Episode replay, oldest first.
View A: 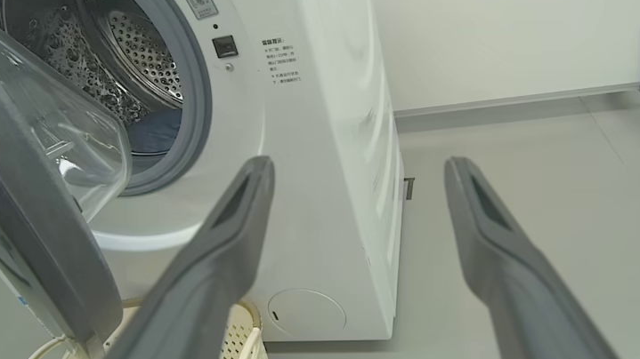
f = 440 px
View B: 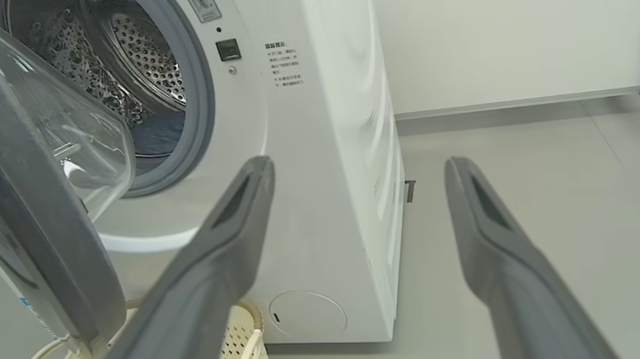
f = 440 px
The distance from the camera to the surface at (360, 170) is 0.516 m.
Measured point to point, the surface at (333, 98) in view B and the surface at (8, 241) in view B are 0.283 m apart.
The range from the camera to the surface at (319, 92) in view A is 0.416 m.
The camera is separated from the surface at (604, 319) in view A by 0.562 m.
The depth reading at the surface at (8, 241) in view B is 0.240 m.
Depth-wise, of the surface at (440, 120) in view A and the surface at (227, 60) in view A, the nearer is the surface at (227, 60) in view A.
